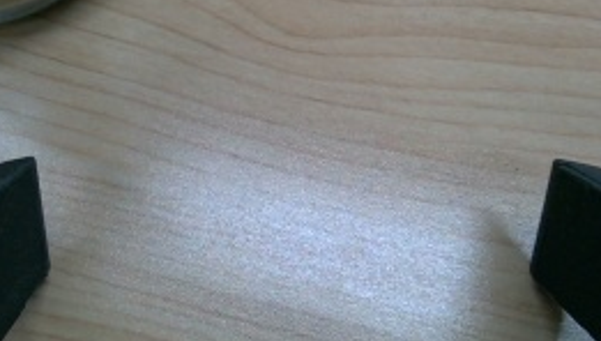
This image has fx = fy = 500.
**Can you see whether the spot at pixel 586,196 or the spot at pixel 192,286 is farther from the camera?**
spot at pixel 192,286

**Calculate the distance from the spot at pixel 192,286 to the spot at pixel 150,164. Use meters. A rough figure will do.**
0.04

**Is the spot at pixel 157,148 nearer than 0.071 metres to the camera or not? True or false?**
false

**distance camera the spot at pixel 150,164
Use meters. A rough figure will do.**
0.14

